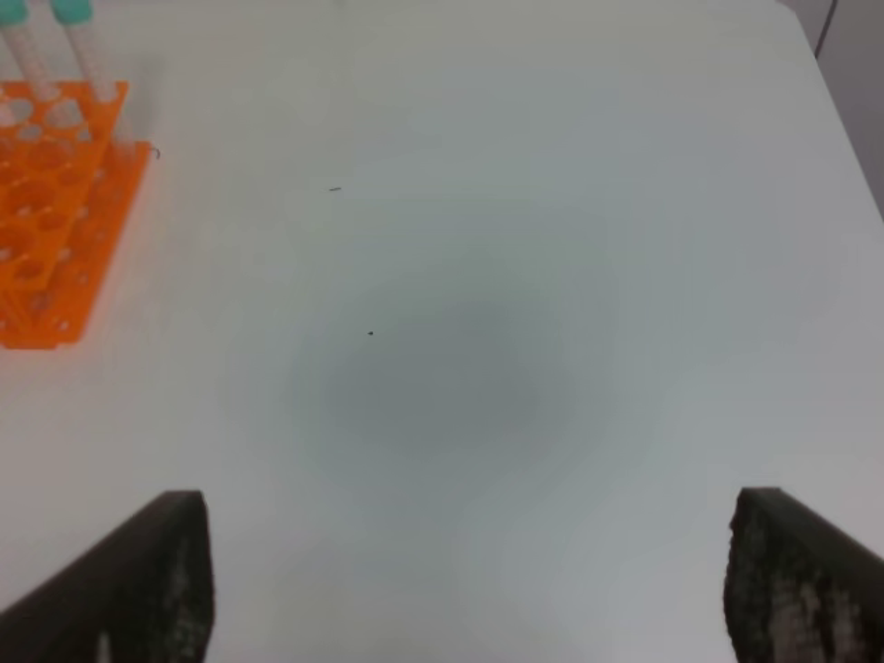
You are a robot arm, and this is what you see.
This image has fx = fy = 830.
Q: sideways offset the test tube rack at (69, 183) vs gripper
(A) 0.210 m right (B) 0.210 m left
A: (B)
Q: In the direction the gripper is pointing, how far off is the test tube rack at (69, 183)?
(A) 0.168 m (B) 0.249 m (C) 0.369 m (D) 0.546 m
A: (C)
